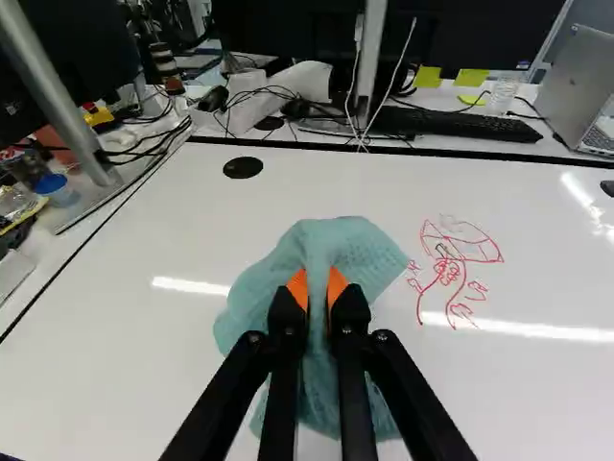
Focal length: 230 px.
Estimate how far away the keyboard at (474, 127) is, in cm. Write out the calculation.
Real size ≈ 41.3 cm
Opposite edges: (376, 118), (539, 133)
Size in pixels = √((539 − 376)² + (133 − 118)²) = 164 px
Depth = focal length × real size / size in pixels = 230 × 41.3 / 164 = 57.9 cm
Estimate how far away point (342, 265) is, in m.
0.198
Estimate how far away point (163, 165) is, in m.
0.486
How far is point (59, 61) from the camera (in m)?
0.412
